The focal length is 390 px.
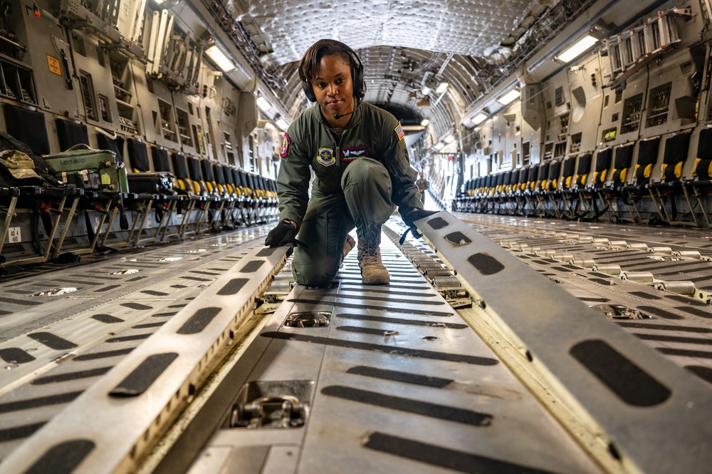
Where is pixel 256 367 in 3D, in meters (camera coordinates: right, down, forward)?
(-0.33, 0.44, 1.31)

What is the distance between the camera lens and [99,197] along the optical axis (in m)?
4.71

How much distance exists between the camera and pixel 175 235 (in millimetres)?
8016

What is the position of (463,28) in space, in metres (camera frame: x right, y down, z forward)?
(2.87, -5.59, 10.45)

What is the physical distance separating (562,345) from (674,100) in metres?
8.92

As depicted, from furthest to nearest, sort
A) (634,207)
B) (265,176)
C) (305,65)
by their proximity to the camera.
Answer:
(265,176)
(634,207)
(305,65)

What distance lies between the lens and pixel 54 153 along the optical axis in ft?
16.9

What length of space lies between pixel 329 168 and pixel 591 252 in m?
2.97

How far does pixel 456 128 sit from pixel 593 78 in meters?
9.18

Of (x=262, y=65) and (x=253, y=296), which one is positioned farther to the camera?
(x=262, y=65)

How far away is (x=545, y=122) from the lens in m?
12.3

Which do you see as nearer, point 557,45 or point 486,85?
point 557,45

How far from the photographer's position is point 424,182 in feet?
9.84

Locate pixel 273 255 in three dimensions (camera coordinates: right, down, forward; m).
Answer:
(-0.43, 0.10, 2.03)

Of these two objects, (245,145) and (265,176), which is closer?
(245,145)

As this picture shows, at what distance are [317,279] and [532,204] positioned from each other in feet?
38.6

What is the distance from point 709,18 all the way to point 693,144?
2.03 m

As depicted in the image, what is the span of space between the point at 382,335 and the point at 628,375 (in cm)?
93

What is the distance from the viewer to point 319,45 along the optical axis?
224 cm

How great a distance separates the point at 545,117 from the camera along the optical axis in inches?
482

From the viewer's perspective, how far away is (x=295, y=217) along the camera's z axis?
240 centimetres

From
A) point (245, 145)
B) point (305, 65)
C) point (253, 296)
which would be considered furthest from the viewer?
point (245, 145)

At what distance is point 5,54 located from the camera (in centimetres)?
468
